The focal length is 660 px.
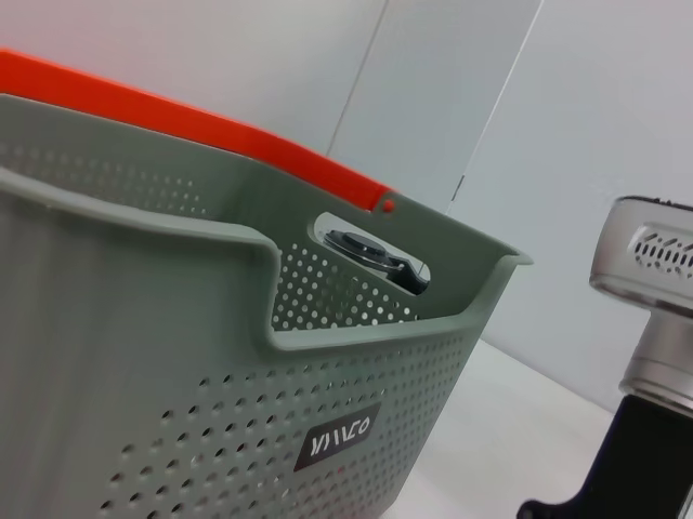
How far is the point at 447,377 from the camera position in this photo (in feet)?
1.28

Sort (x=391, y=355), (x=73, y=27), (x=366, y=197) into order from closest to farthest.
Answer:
(x=391, y=355) < (x=73, y=27) < (x=366, y=197)

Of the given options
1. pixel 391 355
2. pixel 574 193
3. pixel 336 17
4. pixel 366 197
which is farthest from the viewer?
pixel 574 193

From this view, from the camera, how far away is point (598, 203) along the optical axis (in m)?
0.89

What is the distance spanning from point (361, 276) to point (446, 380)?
0.432 ft

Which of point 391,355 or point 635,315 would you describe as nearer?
point 391,355

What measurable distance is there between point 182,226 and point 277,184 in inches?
14.55

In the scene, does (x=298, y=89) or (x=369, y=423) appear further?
(x=298, y=89)

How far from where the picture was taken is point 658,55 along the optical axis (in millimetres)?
840

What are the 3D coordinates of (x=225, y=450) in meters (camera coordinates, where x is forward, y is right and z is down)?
(0.230, -0.039, 0.065)

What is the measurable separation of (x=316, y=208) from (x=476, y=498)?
256mm

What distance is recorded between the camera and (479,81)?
0.88 metres

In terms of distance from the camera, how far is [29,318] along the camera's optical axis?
156mm

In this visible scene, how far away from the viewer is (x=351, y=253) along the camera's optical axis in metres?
0.62

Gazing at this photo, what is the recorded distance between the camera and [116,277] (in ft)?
0.53

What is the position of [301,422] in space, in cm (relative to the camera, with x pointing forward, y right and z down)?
(25.9, -1.5, 6.2)

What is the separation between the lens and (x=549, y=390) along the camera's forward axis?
859 millimetres

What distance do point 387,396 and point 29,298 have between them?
194mm

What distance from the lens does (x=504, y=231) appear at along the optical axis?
961mm

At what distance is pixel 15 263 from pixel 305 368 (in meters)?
0.12

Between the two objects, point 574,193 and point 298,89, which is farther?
point 574,193

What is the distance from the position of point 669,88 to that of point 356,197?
550mm

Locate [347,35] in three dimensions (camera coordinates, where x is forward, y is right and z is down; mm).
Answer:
(611, 7, -211)
